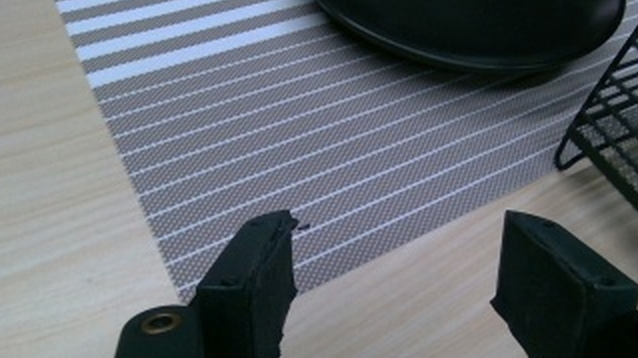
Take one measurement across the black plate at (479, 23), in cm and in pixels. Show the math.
Actual span ~ 15.4 cm
Edges: (349, 29), (615, 29)
Span in the image = 615 - 349 = 266 px
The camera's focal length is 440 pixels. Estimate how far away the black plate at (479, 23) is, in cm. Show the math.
Distance from the camera = focal length * actual span / span in the image = 440 * 15.4 / 266 = 25.5 cm
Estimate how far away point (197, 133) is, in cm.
21.5
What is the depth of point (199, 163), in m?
0.207
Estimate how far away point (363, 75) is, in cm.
24.7
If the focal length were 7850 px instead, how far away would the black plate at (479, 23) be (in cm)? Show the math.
Distance from the camera = focal length * actual span / span in the image = 7850 * 15.4 / 266 = 454.5 cm
